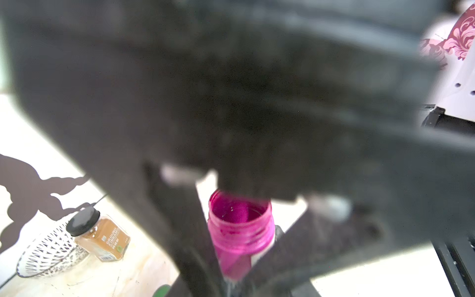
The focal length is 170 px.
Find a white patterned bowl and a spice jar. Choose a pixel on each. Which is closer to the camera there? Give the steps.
White patterned bowl: at (53, 253), depth ≈ 32.8 cm
Spice jar: at (96, 232), depth ≈ 28.0 cm
Depths: 28.0 < 32.8
Closer: spice jar
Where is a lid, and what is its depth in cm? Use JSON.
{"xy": [84, 220], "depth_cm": 27.8}
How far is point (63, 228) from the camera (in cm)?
35.0
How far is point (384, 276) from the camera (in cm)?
23.5
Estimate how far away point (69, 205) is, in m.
0.438
